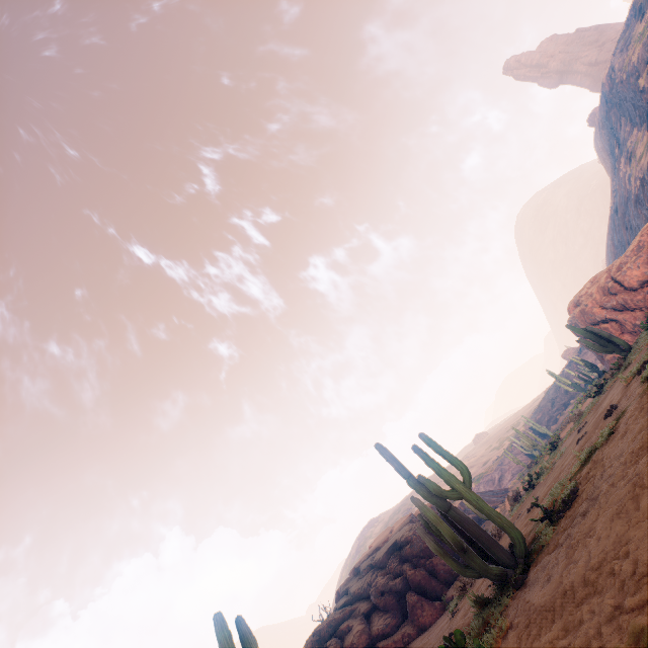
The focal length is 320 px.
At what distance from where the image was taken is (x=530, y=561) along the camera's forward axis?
6.39m

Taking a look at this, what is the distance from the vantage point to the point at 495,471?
55.5 meters

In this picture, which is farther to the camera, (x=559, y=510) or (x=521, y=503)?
(x=521, y=503)

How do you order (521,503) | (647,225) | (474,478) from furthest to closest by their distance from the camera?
1. (474,478)
2. (647,225)
3. (521,503)

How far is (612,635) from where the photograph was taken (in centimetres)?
238

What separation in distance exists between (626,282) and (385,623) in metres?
25.6

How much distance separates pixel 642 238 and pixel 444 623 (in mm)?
25962

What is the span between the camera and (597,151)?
76875mm

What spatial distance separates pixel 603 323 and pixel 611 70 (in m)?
61.6

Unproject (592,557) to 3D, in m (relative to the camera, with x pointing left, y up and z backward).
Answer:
(-3.01, -2.62, -3.63)

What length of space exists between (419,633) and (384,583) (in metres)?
2.88

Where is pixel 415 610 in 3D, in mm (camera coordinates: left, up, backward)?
(-4032, -12587, -14258)

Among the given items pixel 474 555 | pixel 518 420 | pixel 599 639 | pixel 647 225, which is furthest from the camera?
pixel 518 420

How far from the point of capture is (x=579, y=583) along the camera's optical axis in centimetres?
354

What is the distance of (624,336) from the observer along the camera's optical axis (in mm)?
23109

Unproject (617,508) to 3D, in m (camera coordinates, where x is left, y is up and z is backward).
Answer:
(-3.65, -2.30, -4.04)

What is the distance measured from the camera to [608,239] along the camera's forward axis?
209 feet

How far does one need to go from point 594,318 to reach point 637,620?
29.0 meters

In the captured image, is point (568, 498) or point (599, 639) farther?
point (568, 498)

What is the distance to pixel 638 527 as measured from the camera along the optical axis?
315cm

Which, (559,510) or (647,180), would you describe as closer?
(559,510)

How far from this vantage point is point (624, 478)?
456 cm

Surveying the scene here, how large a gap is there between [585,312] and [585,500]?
25589 mm
